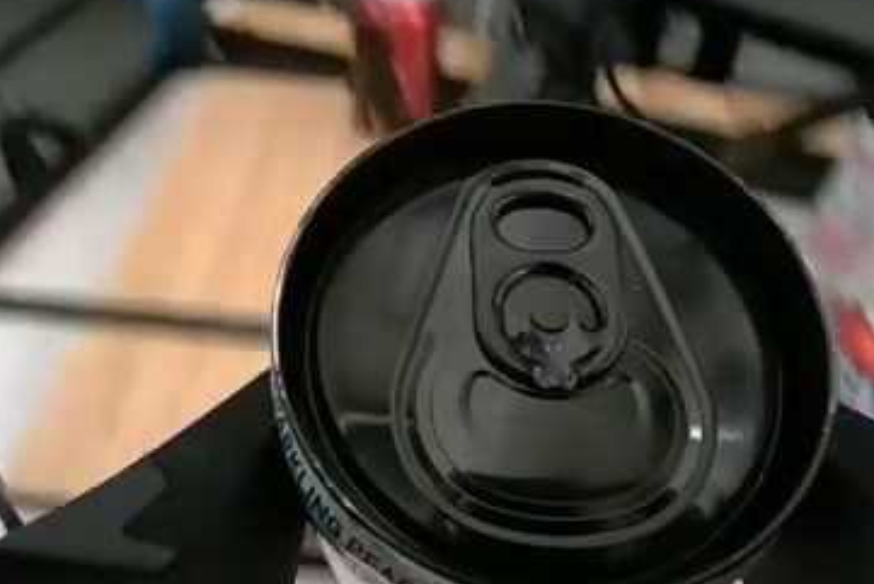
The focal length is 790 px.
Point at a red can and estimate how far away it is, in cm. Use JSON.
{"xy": [400, 13], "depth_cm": 52.9}
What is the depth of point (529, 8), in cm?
63.7
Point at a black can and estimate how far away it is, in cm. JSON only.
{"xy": [555, 379], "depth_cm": 7.5}
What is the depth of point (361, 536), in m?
0.07
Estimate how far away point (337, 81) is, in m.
0.74
